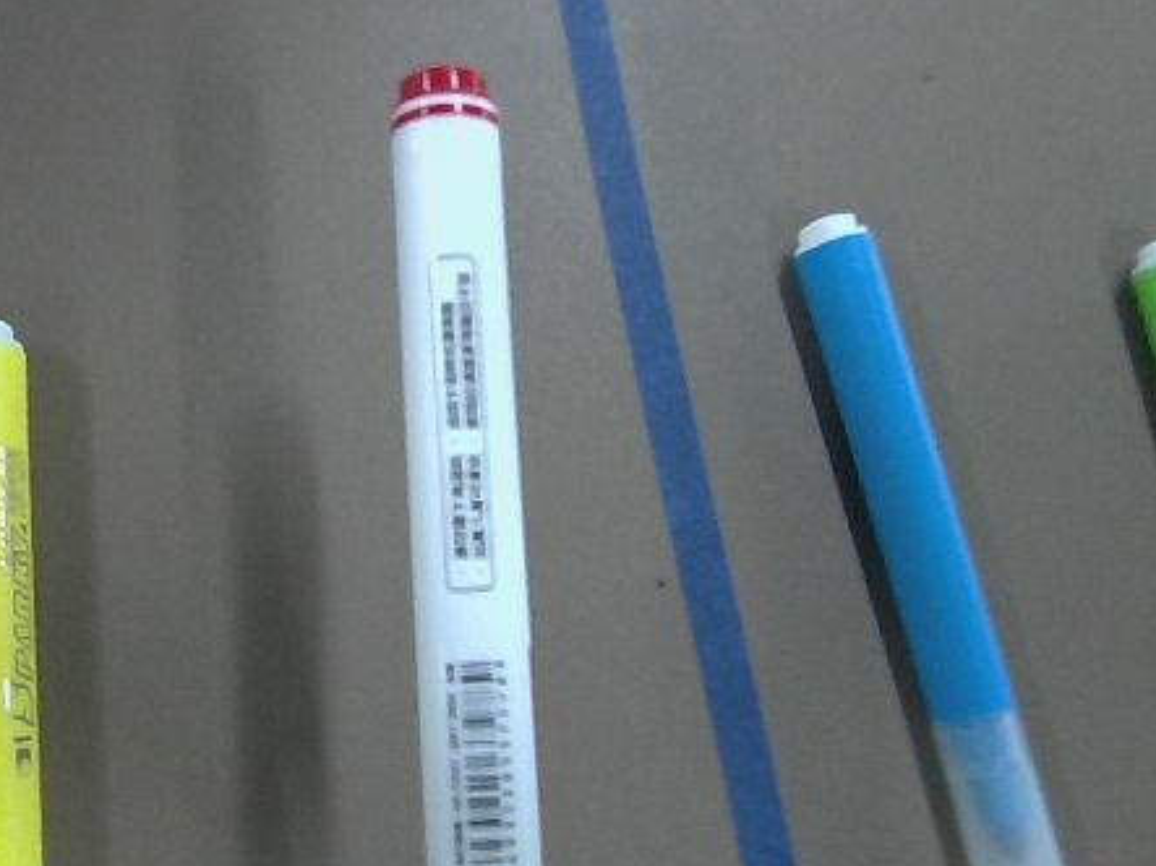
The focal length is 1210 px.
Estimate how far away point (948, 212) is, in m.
0.257
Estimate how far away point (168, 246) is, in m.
0.237
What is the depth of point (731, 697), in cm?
22.6
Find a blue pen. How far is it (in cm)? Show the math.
Location: (998, 804)
Opposite edges: (889, 582), (972, 558)
Apparent size = sqrt((972 - 889)^2 + (582 - 558)^2) = 86 px
Physical size ≈ 1.5 cm
Distance from the camera = focal length * physical size / apparent size = 1210 * 1.5 / 86 = 21.1 cm
